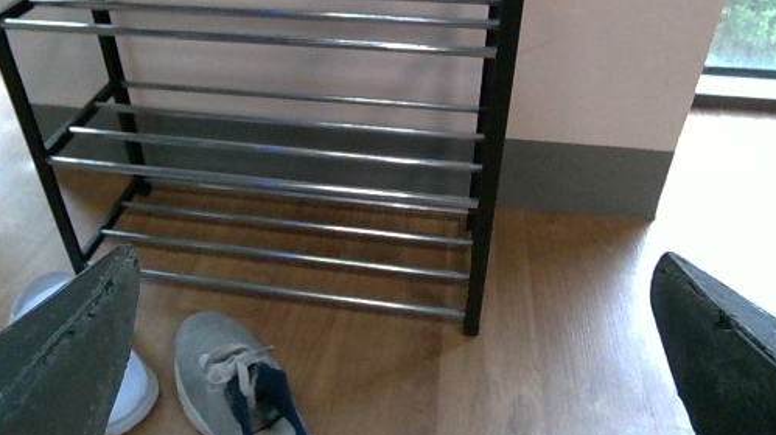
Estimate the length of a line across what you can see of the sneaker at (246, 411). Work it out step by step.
Real size ≈ 9.6 cm
Opposite edges: (200, 433), (289, 392)
Size in pixels = √((289 - 200)² + (433 - 392)²) = 98 px
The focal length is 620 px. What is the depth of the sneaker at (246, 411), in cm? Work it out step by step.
Distance from the camera = focal length · real size / size in pixels = 620 · 9.6 / 98 = 60.7 cm
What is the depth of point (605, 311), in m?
0.754
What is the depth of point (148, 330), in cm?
74.1
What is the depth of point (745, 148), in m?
1.030
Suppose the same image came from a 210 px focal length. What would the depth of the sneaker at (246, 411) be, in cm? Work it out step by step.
Distance from the camera = focal length · real size / size in pixels = 210 · 9.6 / 98 = 20.6 cm
